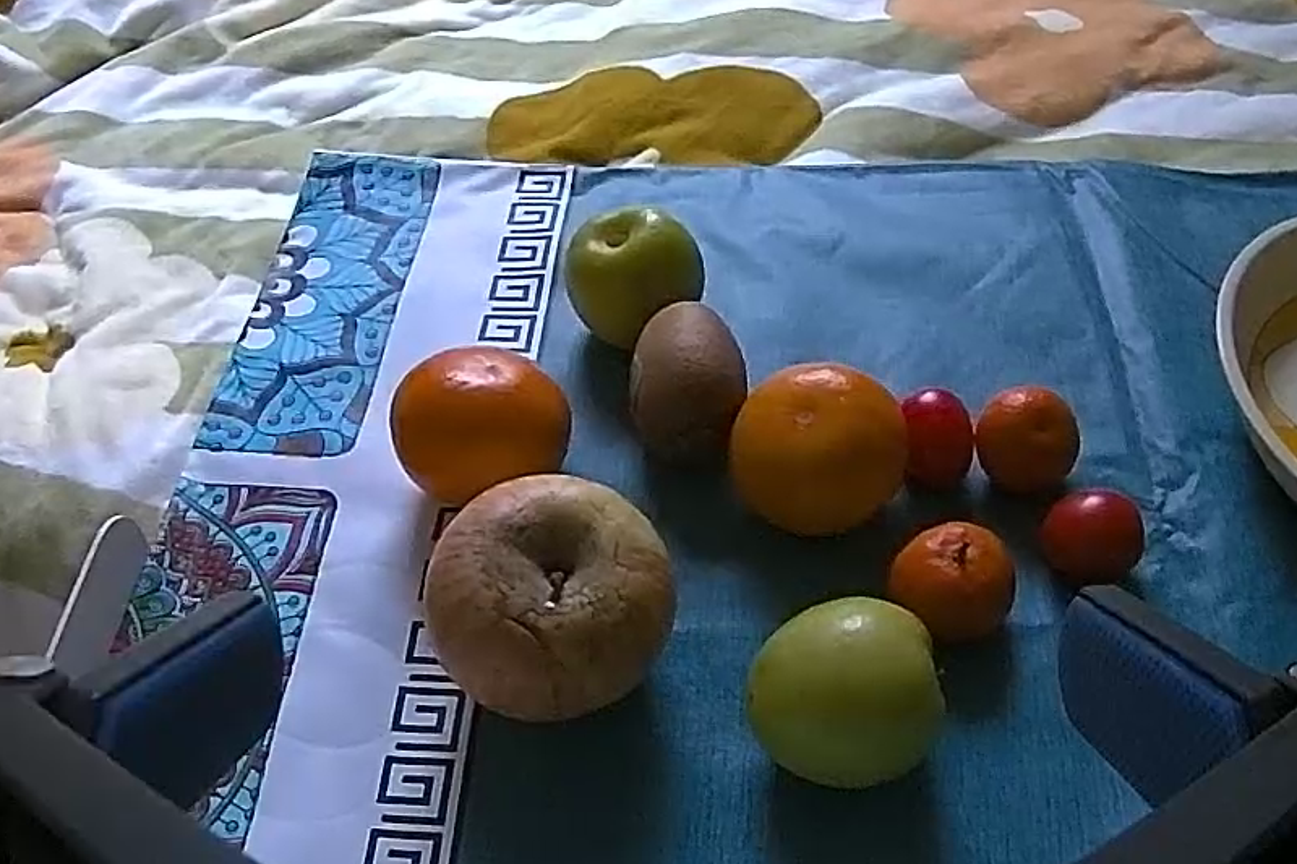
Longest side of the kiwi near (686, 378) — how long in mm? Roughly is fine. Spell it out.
Fifty-eight millimetres.

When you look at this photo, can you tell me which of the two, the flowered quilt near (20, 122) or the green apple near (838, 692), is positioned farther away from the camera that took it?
The flowered quilt.

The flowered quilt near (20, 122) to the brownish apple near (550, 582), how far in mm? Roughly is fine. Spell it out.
Nine hundred forty-five millimetres.

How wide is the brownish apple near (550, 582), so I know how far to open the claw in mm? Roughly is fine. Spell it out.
Seventy-one millimetres.

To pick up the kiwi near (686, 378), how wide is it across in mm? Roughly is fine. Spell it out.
Forty millimetres.

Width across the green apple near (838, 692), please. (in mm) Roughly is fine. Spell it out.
Fifty-three millimetres.

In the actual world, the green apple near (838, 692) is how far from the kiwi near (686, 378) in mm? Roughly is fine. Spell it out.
One hundred thirty-four millimetres.

